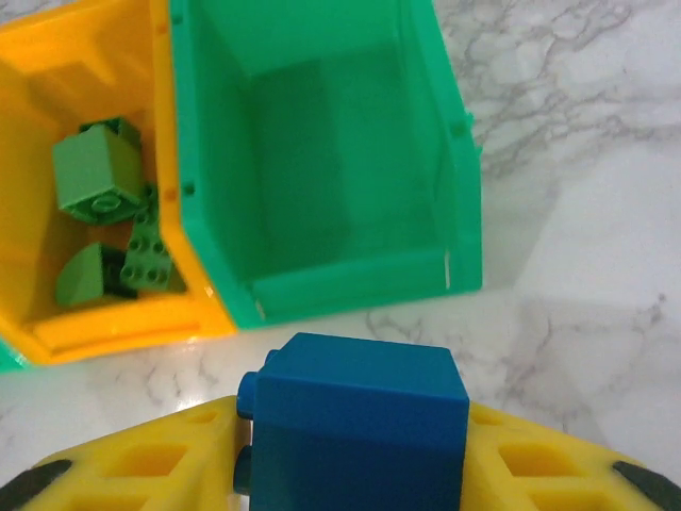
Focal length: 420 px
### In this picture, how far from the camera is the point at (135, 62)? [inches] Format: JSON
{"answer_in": 9.8}

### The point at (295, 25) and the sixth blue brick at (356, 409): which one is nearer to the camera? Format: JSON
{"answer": "sixth blue brick at (356, 409)"}

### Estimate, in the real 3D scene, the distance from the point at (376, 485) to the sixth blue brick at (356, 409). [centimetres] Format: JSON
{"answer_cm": 1.4}

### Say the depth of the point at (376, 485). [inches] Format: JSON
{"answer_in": 2.9}

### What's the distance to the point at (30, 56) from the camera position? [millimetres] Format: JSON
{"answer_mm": 234}

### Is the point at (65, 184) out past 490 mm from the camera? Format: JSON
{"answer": false}

